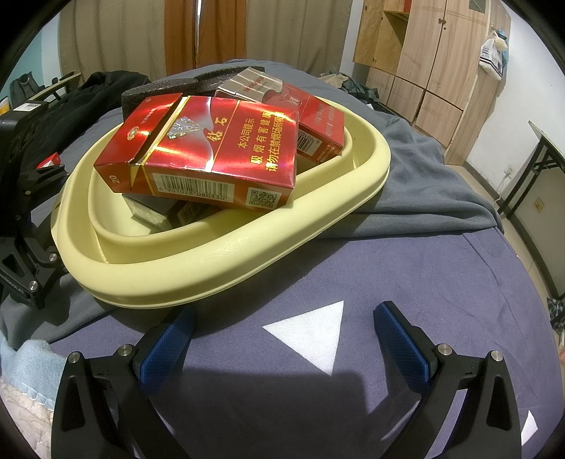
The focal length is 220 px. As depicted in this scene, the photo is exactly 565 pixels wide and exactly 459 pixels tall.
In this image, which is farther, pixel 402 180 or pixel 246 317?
pixel 402 180

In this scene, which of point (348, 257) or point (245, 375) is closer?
point (245, 375)

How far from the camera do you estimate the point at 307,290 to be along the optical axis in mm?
118

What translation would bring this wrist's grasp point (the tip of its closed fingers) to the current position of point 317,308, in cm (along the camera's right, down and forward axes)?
(1.9, 0.2, -1.7)

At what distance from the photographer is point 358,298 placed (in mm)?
115

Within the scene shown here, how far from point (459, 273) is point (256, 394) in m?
0.151

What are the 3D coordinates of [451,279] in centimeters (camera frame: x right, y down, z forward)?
(11.8, 3.0, 11.4)

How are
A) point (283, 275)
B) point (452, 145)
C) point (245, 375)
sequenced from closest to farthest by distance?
point (245, 375) < point (283, 275) < point (452, 145)

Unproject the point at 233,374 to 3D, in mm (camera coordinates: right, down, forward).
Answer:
(-22, 66, 89)

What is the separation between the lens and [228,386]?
0.085 metres

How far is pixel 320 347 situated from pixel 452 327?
87 mm

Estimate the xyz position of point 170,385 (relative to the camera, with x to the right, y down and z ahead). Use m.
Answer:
(-0.054, 0.074, 0.080)

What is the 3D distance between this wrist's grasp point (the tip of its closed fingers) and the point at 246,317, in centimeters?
2.9

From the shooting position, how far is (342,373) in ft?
0.298

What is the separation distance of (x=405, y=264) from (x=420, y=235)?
0.033 metres

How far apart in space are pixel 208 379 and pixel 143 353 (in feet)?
0.129

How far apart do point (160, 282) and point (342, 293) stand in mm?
93

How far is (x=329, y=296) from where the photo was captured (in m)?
0.116

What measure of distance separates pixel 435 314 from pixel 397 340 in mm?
46

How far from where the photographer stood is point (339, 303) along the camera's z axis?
0.373ft

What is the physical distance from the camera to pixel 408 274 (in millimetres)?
121

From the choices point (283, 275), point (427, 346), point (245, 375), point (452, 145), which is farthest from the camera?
point (452, 145)

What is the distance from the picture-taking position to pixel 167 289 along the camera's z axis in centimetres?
6.5

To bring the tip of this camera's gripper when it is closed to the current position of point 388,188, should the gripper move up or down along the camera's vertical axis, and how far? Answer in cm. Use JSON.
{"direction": "up", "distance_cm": 7.2}

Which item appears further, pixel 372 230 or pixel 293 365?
pixel 372 230

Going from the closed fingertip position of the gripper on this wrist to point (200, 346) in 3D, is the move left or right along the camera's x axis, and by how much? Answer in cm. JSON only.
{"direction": "left", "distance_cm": 4.1}

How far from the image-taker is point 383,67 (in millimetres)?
1413
